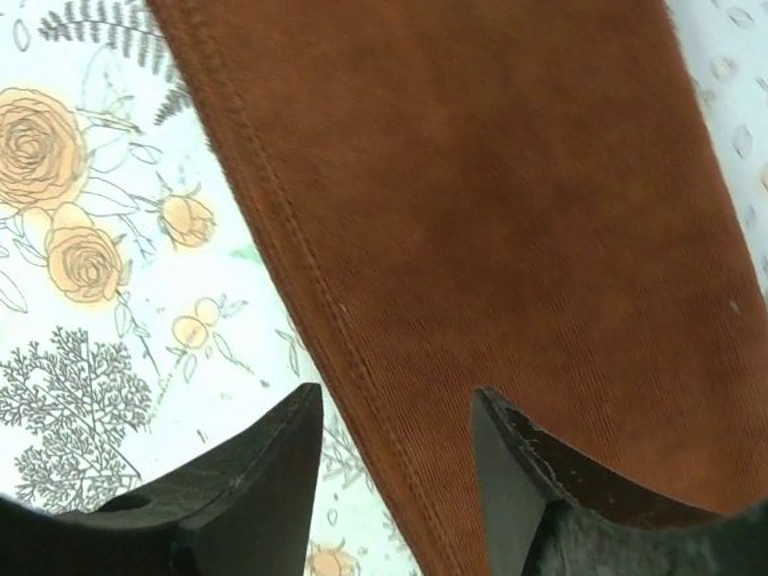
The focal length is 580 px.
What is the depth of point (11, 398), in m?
0.210
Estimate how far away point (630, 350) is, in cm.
19.9
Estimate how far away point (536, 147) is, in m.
0.186
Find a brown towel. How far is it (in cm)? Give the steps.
Position in the image: (462, 146)
Endpoints: (301, 329), (710, 146)
Size in the image = sqrt((710 - 301)^2 + (329 - 146)^2) = 448 px
Actual size ≈ 14.8 cm
Distance = focal length * actual size / size in the image = 580 * 14.8 / 448 = 19.2 cm
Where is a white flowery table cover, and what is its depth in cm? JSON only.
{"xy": [66, 343], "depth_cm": 20.6}
